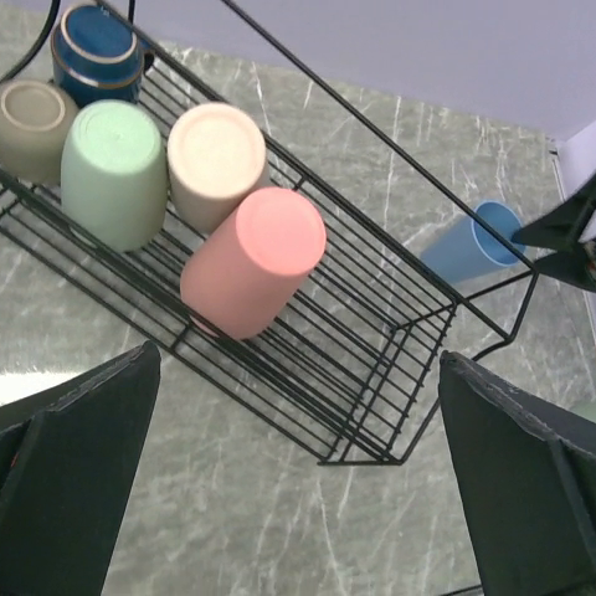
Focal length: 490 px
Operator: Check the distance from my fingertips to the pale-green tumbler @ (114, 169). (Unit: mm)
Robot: Around 215 mm to the pale-green tumbler @ (114, 169).
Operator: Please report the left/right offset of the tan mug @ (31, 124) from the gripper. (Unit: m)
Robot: Around 0.196 m to the left.
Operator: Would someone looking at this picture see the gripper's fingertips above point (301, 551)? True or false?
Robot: True.
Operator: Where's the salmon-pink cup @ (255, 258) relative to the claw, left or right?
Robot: Hmm, left.
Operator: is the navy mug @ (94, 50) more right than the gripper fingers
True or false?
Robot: false
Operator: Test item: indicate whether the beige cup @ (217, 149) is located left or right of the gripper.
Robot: Left.
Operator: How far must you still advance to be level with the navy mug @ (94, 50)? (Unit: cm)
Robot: Approx. 26.7 cm.
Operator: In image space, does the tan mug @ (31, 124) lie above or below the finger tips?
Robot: The tan mug @ (31, 124) appears above the finger tips in the picture.
